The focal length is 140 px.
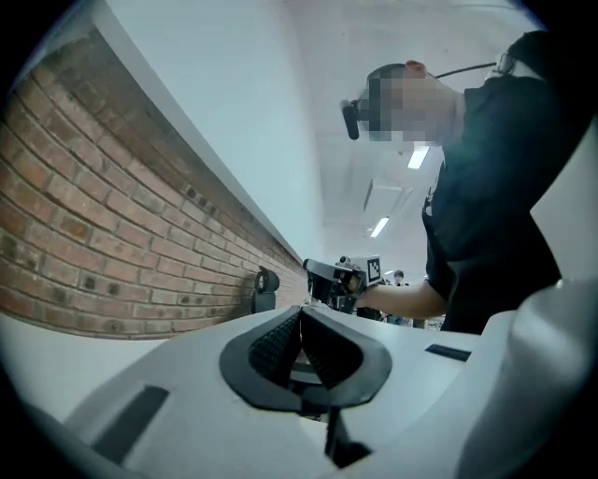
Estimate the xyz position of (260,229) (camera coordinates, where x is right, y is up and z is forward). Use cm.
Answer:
(-28.7, 5.1, 103.3)

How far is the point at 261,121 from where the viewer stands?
23.98 inches

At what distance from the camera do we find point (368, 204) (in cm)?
279.2

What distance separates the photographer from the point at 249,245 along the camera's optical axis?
0.92 meters

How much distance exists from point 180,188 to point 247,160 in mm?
305

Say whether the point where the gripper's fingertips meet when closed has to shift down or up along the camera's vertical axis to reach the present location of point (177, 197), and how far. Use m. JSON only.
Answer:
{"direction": "up", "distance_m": 0.197}

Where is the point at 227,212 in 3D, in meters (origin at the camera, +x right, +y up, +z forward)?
(-0.376, 0.125, 0.697)

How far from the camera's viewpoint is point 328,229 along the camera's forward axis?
4423 millimetres

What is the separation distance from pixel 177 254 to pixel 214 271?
0.23 metres

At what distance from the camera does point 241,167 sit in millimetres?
551

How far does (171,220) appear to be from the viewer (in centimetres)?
41.2

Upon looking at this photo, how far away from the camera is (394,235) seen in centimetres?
394.4

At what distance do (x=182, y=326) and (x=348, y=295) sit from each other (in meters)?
0.67

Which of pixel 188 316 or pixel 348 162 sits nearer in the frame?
pixel 188 316

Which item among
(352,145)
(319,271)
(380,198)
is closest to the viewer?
(319,271)

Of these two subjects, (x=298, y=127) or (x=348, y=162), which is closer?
(x=298, y=127)

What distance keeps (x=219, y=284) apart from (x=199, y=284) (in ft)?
0.43

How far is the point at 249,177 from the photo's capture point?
2.021ft

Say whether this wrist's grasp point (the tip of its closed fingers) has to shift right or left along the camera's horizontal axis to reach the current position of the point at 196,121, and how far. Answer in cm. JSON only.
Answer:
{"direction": "left", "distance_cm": 31.9}

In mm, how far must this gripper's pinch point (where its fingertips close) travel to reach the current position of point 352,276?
219

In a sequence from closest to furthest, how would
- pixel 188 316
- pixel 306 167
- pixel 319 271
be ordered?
1. pixel 319 271
2. pixel 188 316
3. pixel 306 167

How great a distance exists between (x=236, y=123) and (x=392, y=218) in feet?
12.51

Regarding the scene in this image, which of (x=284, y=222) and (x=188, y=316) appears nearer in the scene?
(x=188, y=316)

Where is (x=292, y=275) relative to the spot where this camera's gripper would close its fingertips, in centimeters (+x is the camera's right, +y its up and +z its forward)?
(-9.1, -50.4, 186.5)

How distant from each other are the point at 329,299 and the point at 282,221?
0.83 m

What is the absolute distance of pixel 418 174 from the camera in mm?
1916

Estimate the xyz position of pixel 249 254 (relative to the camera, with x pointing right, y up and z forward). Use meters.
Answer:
(-0.334, -0.120, 0.937)
